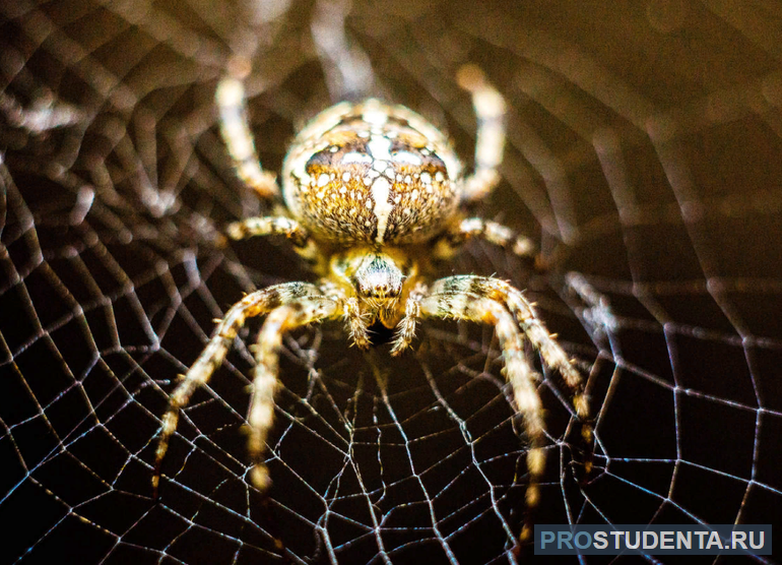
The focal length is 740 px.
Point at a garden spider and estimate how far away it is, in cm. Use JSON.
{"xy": [376, 249], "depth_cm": 4.1}
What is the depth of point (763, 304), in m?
0.054
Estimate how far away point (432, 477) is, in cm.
3.7
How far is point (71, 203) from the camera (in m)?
0.051
